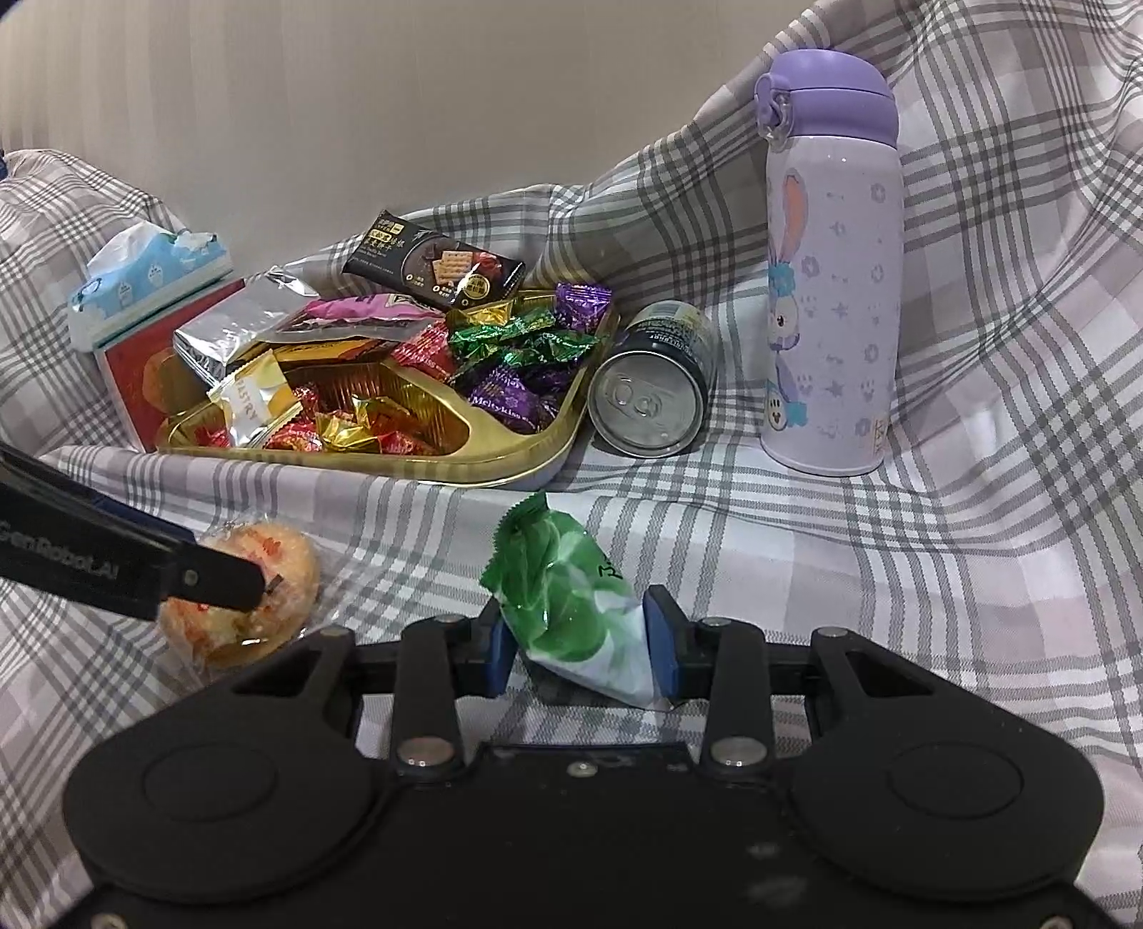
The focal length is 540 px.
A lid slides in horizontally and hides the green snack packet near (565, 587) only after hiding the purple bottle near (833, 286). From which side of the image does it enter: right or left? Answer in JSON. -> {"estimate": "right"}
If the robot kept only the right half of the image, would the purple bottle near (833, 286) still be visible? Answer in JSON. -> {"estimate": "yes"}
